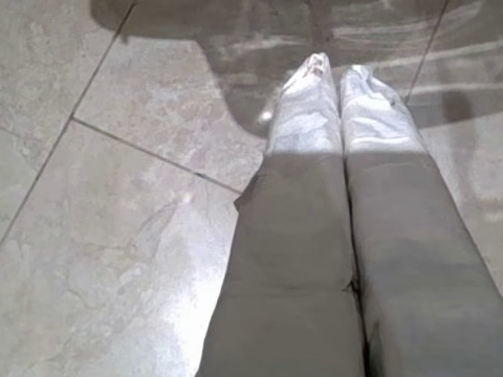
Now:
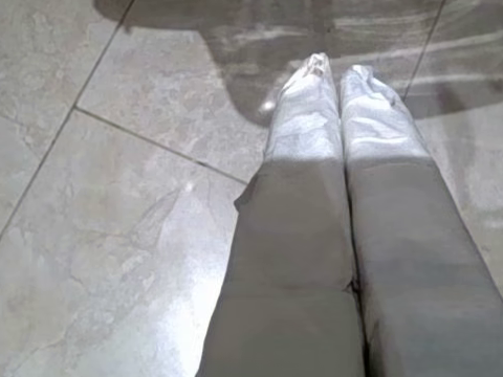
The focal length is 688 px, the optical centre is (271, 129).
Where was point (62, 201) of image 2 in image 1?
[59, 213]
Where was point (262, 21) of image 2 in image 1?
[260, 30]
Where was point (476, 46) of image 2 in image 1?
[476, 55]
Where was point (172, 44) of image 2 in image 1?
[169, 54]
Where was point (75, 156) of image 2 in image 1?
[73, 168]
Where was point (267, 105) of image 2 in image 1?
[266, 115]
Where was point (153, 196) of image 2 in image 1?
[151, 208]
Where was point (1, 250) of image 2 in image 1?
out of view
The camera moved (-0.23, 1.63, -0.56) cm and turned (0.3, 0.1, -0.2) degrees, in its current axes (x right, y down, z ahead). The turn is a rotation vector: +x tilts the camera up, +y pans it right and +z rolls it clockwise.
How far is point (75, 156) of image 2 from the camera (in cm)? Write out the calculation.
Same point in image 1: (73, 168)
Lens distortion: small
Without the rotation = (73, 168) rotated by (-0.3, -0.1, 0.2) degrees = (71, 171)
Parallax in y = 171 - 156 = 15 px
Pixels from centre = 171 - 129 = 42 px
Depth = (focal length × move down - pixels from centre × move ahead) / parallax = (688 × 1.63 - 42 × (-0.56)) / 15 = (1121.44 - (-23.52)) / 15 = 1144.96 / 15 = 76.3 cm
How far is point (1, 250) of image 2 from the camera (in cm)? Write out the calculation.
Same point in image 1: out of view, so can't triangulate
Estimated depth ≈ 72.1 cm
